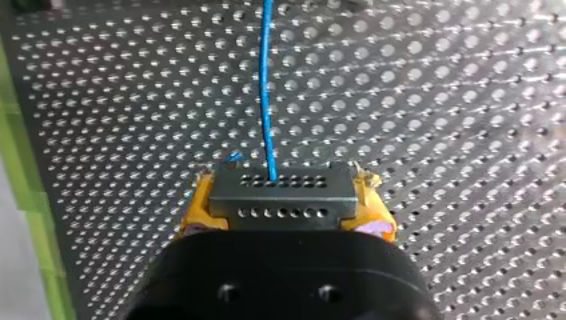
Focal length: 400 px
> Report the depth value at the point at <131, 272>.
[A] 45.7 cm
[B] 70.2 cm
[A] 45.7 cm
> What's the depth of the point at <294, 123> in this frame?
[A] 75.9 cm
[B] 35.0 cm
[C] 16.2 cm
[B] 35.0 cm
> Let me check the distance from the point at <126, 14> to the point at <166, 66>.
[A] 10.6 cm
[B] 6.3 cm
[B] 6.3 cm
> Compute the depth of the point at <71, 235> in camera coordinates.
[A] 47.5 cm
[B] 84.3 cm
[A] 47.5 cm
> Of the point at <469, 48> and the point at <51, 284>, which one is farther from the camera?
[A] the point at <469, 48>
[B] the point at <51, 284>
[B] the point at <51, 284>
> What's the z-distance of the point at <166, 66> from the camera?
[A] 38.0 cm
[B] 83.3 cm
[A] 38.0 cm
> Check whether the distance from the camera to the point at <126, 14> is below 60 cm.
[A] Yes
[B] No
[A] Yes
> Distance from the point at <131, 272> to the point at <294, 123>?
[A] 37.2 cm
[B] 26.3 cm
[B] 26.3 cm
